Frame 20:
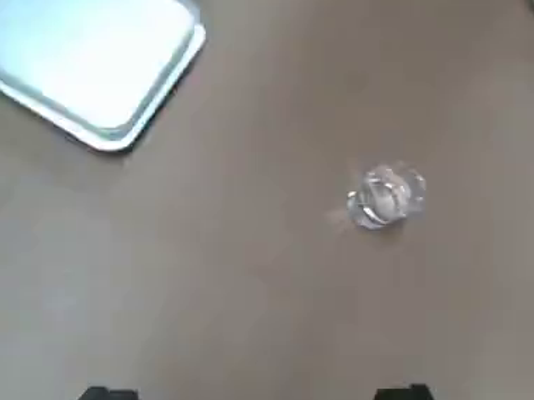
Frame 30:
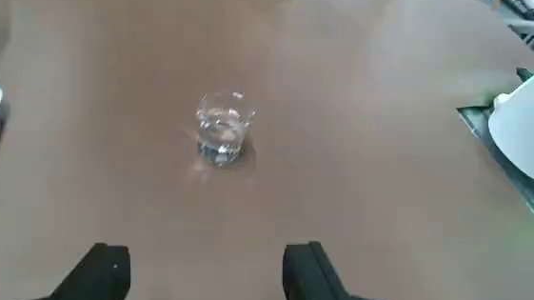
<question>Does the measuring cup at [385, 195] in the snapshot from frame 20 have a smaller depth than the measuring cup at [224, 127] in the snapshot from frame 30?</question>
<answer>No</answer>
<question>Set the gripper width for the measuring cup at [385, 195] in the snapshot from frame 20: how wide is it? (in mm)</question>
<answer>57 mm</answer>
